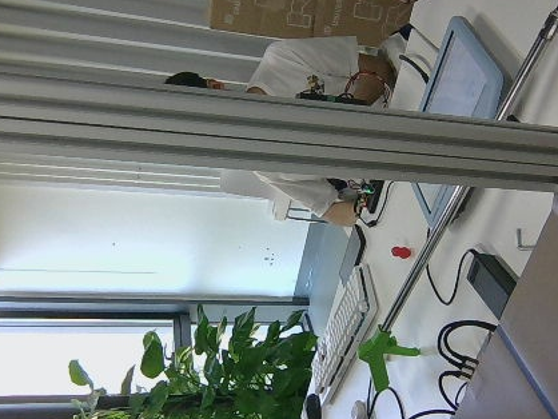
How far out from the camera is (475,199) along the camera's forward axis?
953mm

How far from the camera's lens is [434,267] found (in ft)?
3.518

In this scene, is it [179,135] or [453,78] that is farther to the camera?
[453,78]

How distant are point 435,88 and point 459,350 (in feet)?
1.425

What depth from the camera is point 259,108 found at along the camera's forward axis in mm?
521

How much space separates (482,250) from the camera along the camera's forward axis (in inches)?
36.49

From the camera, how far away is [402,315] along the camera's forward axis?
1202 millimetres

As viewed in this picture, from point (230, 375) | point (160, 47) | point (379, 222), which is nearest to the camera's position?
point (379, 222)

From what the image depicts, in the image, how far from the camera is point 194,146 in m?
0.524

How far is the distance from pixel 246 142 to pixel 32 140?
0.171m

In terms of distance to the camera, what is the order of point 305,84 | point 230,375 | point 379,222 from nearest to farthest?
point 379,222
point 305,84
point 230,375

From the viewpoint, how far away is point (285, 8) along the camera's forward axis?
113.98 inches

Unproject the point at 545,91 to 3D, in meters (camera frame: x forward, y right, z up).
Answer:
(0.802, 0.349, 0.155)

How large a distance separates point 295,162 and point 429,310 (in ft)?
2.060

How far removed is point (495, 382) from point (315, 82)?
1007 millimetres

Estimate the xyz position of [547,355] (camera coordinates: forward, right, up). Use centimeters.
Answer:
(65.5, 29.0, -15.8)

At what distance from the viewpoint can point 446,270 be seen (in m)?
1.029

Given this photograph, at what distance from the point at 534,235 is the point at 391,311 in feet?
0.994

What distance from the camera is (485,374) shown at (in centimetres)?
77.1

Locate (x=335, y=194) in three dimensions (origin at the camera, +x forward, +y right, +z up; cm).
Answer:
(185.8, 17.0, 4.6)

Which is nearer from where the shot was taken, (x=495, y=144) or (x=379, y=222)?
(x=495, y=144)

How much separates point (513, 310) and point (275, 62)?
108.0 centimetres

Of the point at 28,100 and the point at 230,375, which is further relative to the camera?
the point at 230,375
